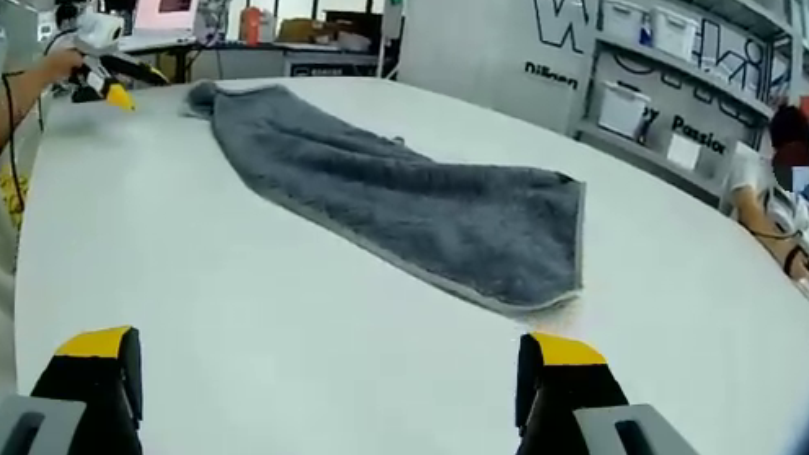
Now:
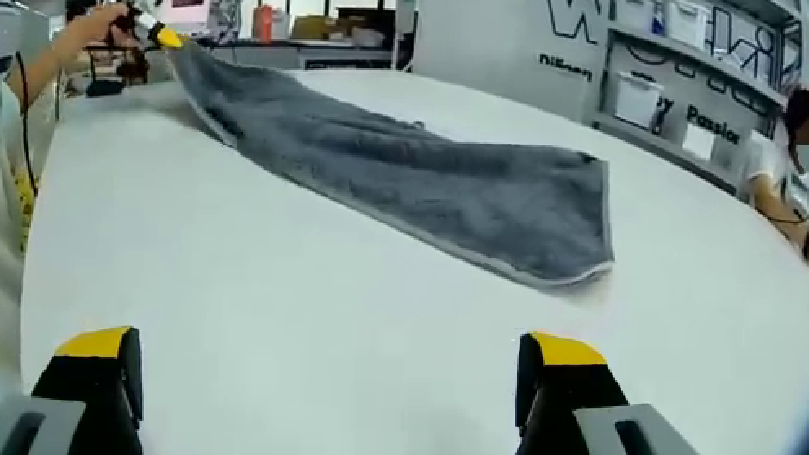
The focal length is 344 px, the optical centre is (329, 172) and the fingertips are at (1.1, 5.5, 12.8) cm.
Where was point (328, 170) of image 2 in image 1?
[304, 190]
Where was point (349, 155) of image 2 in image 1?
[326, 175]
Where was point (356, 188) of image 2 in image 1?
[332, 209]
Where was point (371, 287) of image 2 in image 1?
[341, 312]
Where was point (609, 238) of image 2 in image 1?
[579, 263]
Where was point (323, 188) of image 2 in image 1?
[300, 208]
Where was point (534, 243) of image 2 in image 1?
[503, 268]
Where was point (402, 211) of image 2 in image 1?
[375, 233]
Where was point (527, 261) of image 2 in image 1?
[494, 287]
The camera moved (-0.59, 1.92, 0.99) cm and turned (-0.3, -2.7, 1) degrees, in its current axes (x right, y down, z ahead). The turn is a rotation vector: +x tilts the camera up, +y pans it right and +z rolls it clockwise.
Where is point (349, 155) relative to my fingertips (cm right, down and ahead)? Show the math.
Same point in image 1: (326, 175)
Lens distortion: small
With the camera's turn undone = (326, 175) rotated by (0.3, 2.7, -1) degrees = (342, 173)
Parallax in y = 173 - 155 = 18 px
Pixels from centre = 173 - 172 = 1 px
Depth = (focal length * move down - pixels from centre * move ahead) / parallax = (344 * 1.92 - 1 * 0.99) / 18 = (660.48 - 0.99) / 18 = 659.49 / 18 = 36.6 cm
Right of the camera = (x - centre x) * depth / focal length = (349 - 329) * 36.6 / 344 = 2.1 cm
Down from the camera = (y - centre y) * depth / focal length = (155 - 172) * 36.6 / 344 = -1.8 cm
From the fingertips = (right, down, depth) - fingertips = (2.1, -1.8, 36.6) - (1.1, 5.5, 12.8) = (1.0, -7.3, 23.8) cm
Between the fingers? no
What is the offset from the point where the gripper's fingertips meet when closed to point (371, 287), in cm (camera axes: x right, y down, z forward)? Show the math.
Same point in image 1: (341, 312)
Lens distortion: too large to triangulate
Depth ≈ 20.2 cm
Right of the camera ≈ 2.6 cm
Down from the camera ≈ 7.1 cm
From the fingertips = (right, down, depth) - fingertips = (2.6, 7.1, 20.2) - (1.1, 5.5, 12.8) = (1.5, 1.6, 7.4) cm
Between the fingers? no
